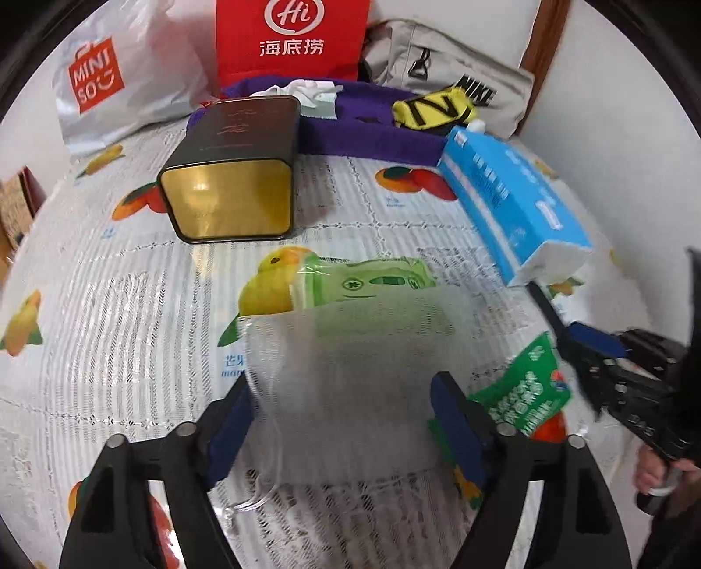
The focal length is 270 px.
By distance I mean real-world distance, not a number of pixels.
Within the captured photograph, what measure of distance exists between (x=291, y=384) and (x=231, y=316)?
0.052 meters

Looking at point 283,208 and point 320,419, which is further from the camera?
point 283,208

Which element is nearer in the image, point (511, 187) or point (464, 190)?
point (511, 187)

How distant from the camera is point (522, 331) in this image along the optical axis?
15.9 cm

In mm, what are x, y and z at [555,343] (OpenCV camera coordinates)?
(159, 30, 158)

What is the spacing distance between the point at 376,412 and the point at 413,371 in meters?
0.026

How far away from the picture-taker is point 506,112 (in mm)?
347

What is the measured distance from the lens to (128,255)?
0.145 meters

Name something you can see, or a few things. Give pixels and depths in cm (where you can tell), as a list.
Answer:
- light green tissue pack [368, 285]
- white Miniso bag [114, 79]
- white mesh pouch [350, 385]
- purple towel [373, 131]: 21.4 cm
- red bag [293, 39]

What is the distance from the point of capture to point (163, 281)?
0.140m

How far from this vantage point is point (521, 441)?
0.201 ft

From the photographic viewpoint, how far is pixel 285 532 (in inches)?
3.37

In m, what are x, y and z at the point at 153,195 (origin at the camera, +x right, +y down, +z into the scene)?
(-0.170, -0.096, 0.178)

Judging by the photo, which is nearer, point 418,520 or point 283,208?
point 418,520

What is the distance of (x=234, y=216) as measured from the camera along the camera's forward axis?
0.147m

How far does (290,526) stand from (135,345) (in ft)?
0.407

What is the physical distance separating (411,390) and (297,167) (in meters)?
0.202

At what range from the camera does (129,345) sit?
11.5 centimetres
